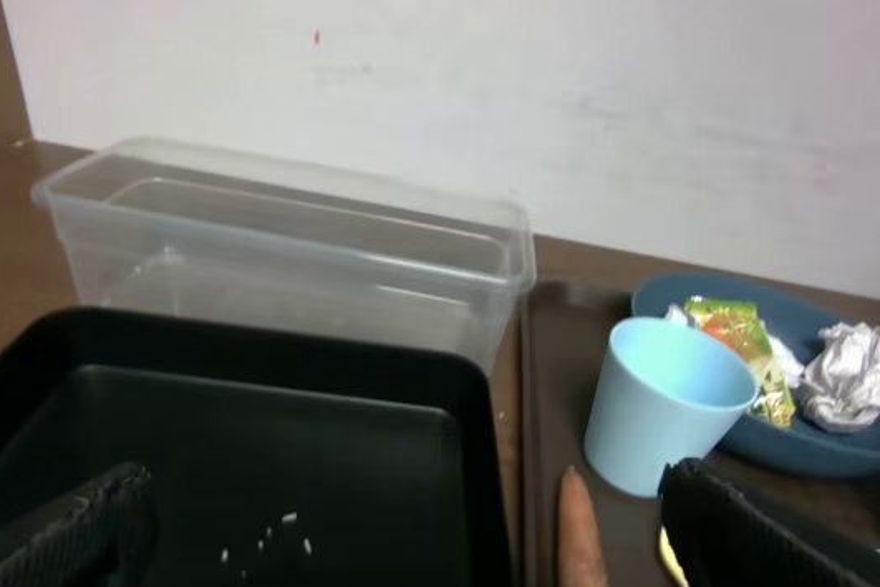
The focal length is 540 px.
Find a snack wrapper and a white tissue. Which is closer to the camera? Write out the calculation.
Snack wrapper: pixel (728, 320), depth ≈ 41.4 cm
White tissue: pixel (857, 382), depth ≈ 36.8 cm
Compare the depths: 36.8 < 41.4
Closer to the camera: white tissue
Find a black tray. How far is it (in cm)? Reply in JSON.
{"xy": [279, 423], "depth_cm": 32.4}
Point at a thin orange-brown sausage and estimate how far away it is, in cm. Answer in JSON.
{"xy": [580, 566], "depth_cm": 24.7}
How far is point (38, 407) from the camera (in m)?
0.31
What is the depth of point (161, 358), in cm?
34.4
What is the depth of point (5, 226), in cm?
48.0
